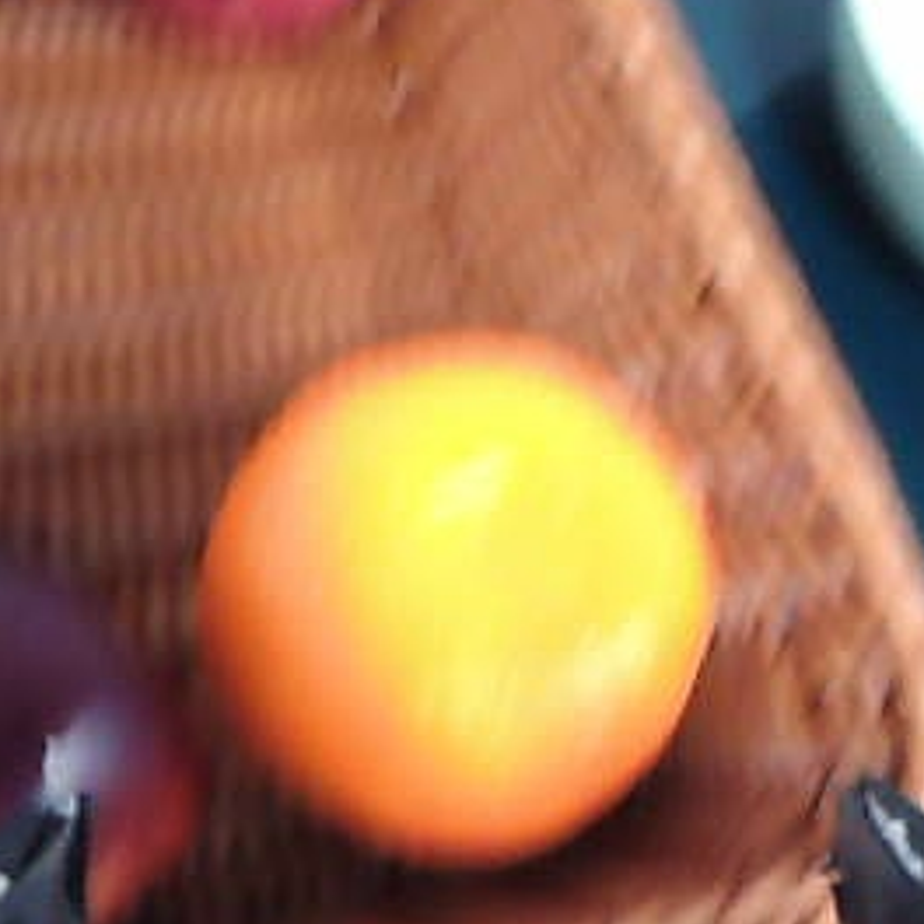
How wide do my fingers need to spread to hold the orange citrus at pixel (x=460, y=551)?
To fit around the orange citrus at pixel (x=460, y=551), the fingers should spread 0.074 meters.
Tell me the distance from the viewpoint to the orange citrus at pixel (x=460, y=551).
From the viewpoint of this photo, the orange citrus at pixel (x=460, y=551) is 0.220 meters away.
